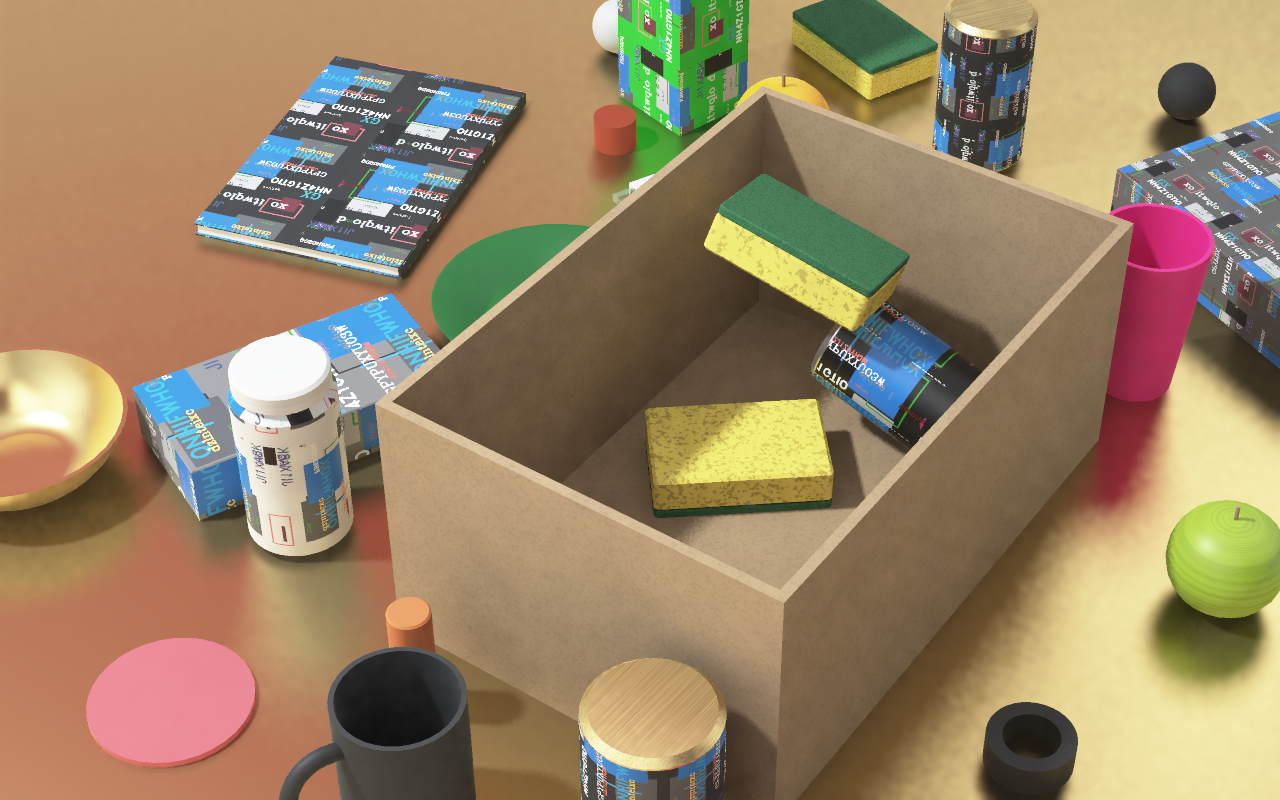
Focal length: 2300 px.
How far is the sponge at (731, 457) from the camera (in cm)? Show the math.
Real size ≈ 11.1 cm
Endpoints: (647, 463), (829, 452)
Size in pixels = √((829 − 647)² + (463 − 452)²) = 182 px
Depth = focal length × real size / size in pixels = 2300 × 11.1 / 182 = 140.3 cm
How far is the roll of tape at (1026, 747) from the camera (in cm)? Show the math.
Real size ≈ 4.9 cm
Endpoints: (984, 740), (1075, 756)
Size in pixels = √((1075 − 984)² + (756 − 740)²) = 92 px
Depth = focal length × real size / size in pixels = 2300 × 4.9 / 92 = 122.5 cm
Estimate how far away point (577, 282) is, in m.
1.349
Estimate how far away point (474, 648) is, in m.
1.305
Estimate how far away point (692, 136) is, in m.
1.723
